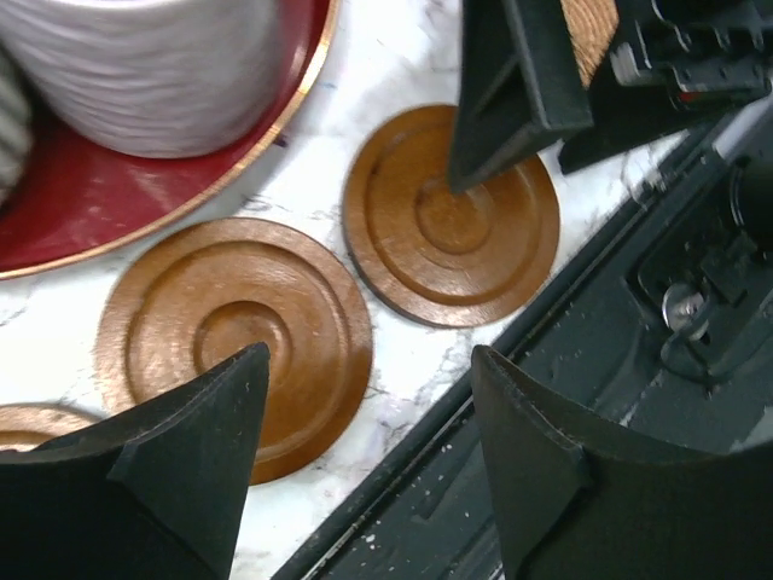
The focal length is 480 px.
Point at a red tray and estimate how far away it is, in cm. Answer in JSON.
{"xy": [87, 199], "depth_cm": 19.2}
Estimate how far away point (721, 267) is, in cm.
25.9
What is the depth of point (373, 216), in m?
0.216
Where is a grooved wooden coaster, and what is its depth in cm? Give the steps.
Location: (454, 260)
Endpoints: (352, 166), (545, 280)
Span in pixels = √((545 - 352)² + (280 - 166)²) = 224 px
Real span ≈ 10.7 cm
Distance = focal length × real span / span in pixels = 480 × 10.7 / 224 = 22.9 cm
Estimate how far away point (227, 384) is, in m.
0.111
